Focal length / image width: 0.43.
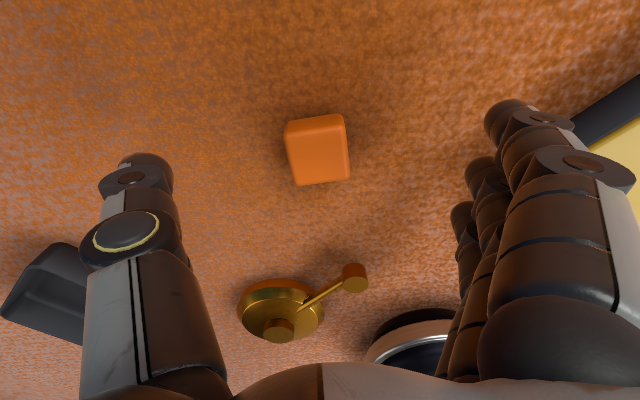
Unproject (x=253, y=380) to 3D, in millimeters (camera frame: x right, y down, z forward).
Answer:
(-94, 255, 405)

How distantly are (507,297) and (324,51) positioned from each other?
15.6 cm

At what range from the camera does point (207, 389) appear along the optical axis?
2.45 inches

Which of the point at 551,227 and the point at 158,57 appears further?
the point at 158,57

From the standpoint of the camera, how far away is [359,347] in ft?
1.17

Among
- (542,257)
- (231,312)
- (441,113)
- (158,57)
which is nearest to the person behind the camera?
(542,257)

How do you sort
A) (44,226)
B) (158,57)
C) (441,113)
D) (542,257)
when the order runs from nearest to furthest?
(542,257) → (158,57) → (441,113) → (44,226)

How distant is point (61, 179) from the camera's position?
0.698 ft

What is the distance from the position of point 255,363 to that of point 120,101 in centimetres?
34.2

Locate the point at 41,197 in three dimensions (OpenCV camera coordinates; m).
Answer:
(-0.215, -0.002, 0.222)

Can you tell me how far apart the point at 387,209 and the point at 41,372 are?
0.51 m

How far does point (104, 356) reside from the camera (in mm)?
64

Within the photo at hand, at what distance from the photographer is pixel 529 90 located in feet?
0.59

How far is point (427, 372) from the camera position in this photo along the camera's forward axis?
0.888ft

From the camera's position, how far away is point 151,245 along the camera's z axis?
91 millimetres

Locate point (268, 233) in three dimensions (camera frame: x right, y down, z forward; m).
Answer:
(-0.044, 0.029, 0.246)

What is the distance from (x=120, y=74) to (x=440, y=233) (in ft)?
0.85

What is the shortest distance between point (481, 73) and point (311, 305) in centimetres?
22.5

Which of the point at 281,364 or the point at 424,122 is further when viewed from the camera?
the point at 281,364

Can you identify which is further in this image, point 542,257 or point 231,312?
point 231,312

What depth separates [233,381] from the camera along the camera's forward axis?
40.6 centimetres

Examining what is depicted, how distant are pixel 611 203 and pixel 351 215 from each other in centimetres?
17.6

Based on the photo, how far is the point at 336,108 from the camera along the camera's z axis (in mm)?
185
